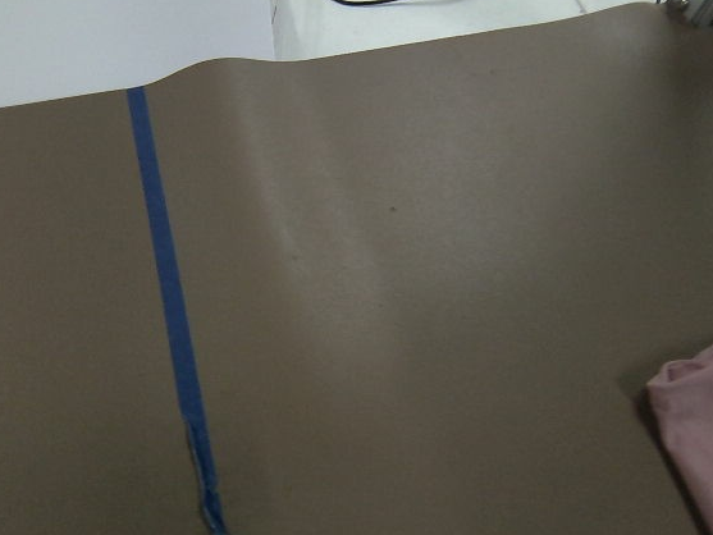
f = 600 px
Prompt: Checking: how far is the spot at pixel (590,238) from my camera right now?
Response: ~327 mm.

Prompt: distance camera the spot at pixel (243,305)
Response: ~291 mm.

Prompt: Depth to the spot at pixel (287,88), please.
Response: ~356 mm.

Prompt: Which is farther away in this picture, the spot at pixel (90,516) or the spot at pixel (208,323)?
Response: The spot at pixel (208,323).

